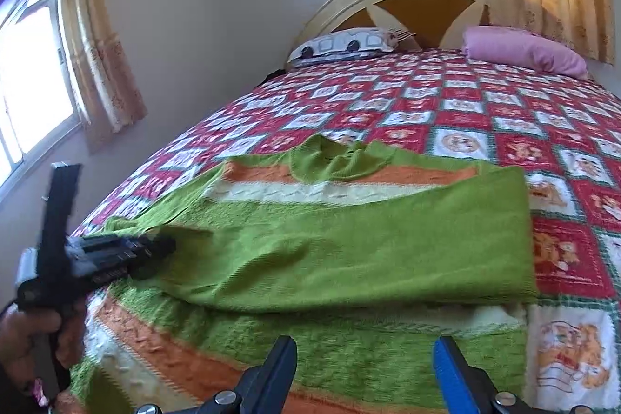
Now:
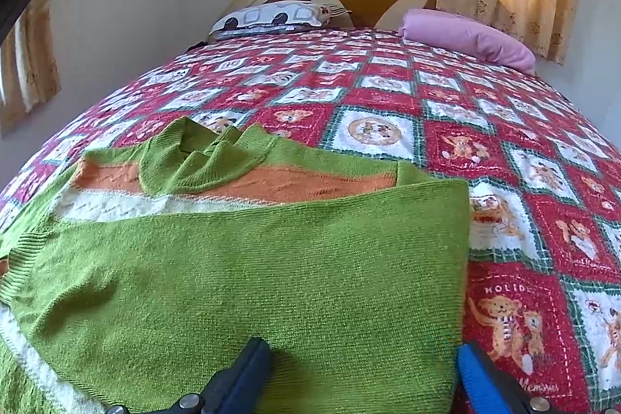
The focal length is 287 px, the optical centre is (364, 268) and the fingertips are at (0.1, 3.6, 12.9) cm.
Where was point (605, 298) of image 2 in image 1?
out of view
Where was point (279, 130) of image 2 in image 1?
[394, 143]
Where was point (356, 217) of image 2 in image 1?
[461, 192]
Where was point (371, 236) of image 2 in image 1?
[471, 201]
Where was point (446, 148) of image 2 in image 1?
[511, 152]
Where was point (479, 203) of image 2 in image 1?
[533, 185]
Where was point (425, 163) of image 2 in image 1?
[497, 162]
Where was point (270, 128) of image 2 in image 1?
[387, 142]
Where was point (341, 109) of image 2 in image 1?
[435, 128]
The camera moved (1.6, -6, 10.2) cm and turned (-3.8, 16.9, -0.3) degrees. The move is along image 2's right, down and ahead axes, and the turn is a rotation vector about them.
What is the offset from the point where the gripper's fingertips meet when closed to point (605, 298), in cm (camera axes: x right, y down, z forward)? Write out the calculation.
Match in image 1: out of view, so can't triangulate
Depth by eye ~ 15.1 cm
Right of the camera ~ 17.4 cm
Down from the camera ~ 2.2 cm
Offset = (right, down, depth) - fingertips = (17.4, 2.2, 15.1) - (0.1, 3.6, 12.9) = (17.3, -1.4, 2.2) cm
Between the fingers? no
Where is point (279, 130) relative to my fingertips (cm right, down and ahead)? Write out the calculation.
Match in image 1: (394, 143)
Lens distortion: too large to triangulate
Depth by eye ~ 24.0 cm
Right of the camera ~ -8.0 cm
Down from the camera ~ -13.0 cm
Offset = (right, down, depth) - fingertips = (-8.0, -13.0, 24.0) - (0.1, 3.6, 12.9) = (-8.1, -16.6, 11.1) cm
Between the fingers? no
